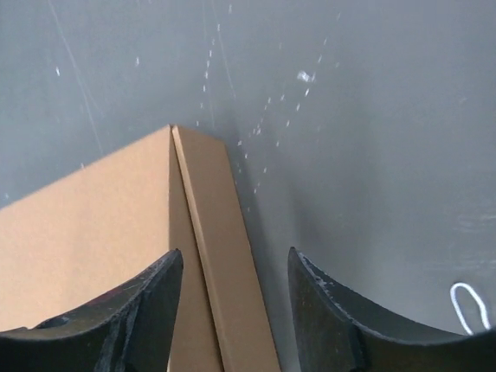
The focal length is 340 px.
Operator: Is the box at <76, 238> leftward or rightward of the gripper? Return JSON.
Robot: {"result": "left"}
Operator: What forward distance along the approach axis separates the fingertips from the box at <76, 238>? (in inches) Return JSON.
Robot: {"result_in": 1.9}
